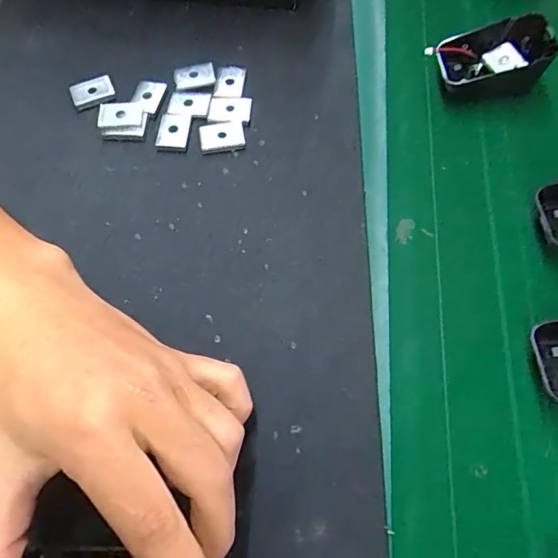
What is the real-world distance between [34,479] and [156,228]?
149 millimetres

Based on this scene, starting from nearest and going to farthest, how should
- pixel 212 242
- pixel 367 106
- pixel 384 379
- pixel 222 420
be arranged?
pixel 222 420
pixel 384 379
pixel 212 242
pixel 367 106

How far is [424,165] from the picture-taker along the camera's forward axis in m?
0.304

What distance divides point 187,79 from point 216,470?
0.260m

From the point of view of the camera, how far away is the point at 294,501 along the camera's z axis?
0.219 meters

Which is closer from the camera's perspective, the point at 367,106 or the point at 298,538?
the point at 298,538

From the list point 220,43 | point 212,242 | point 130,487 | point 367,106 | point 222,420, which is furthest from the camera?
point 220,43

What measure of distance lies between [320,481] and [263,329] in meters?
0.080

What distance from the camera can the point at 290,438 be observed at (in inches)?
9.11

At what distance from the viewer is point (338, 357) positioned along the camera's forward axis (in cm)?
24.9

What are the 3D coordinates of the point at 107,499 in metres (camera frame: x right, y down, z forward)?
(-0.059, 0.076, 0.163)

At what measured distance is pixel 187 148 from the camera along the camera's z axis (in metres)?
0.307

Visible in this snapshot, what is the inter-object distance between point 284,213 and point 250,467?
143 mm

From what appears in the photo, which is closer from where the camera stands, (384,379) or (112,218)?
(384,379)

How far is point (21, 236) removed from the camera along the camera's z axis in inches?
9.24

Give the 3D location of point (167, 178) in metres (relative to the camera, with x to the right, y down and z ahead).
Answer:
(-0.071, -0.064, 0.296)

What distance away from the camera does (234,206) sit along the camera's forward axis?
289 mm

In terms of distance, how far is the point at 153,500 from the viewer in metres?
0.164

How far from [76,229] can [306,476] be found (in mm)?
194

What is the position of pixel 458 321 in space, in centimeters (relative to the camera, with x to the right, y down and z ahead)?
(10.3, 2.5, 27.2)

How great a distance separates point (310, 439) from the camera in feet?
0.758

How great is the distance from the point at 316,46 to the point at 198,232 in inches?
7.14

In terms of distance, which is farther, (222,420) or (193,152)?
(193,152)
